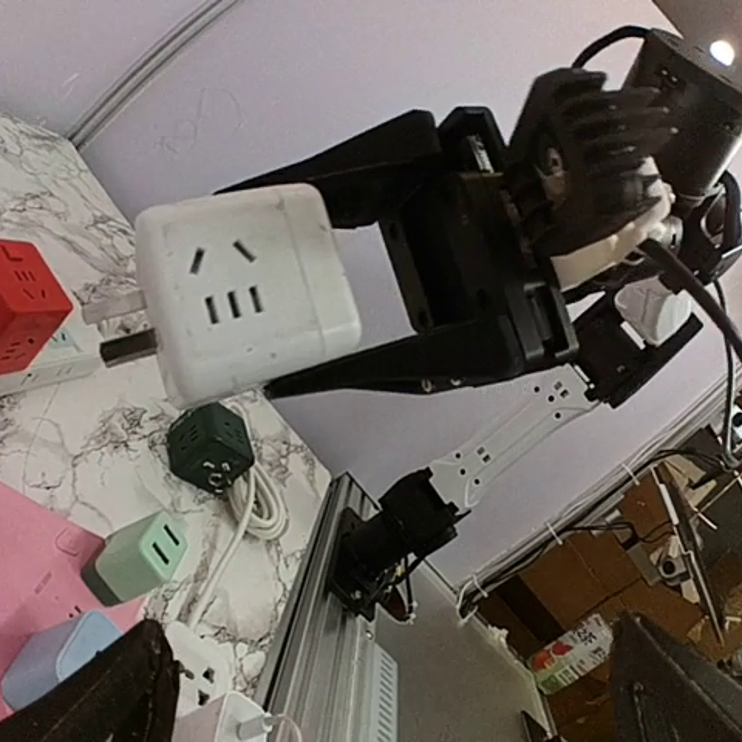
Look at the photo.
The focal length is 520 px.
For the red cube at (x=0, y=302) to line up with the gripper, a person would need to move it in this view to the right.
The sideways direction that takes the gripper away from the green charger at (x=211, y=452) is right.
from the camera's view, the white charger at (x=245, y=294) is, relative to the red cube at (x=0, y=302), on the right.
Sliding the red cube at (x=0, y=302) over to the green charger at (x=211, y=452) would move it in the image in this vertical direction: down.
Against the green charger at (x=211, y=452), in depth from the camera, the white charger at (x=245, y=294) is closer.
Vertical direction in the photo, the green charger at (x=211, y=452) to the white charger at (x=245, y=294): up.
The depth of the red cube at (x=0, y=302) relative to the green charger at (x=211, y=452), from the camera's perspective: closer.
